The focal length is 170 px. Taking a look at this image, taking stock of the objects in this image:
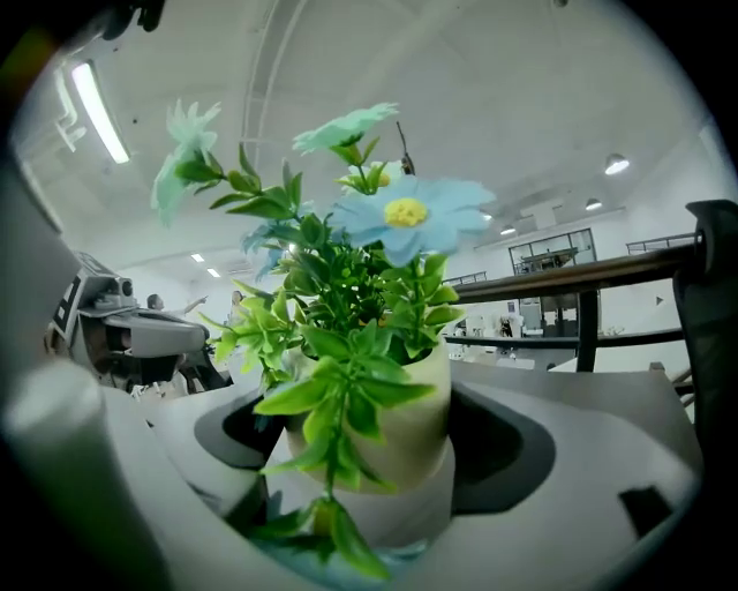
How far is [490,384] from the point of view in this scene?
0.367 meters
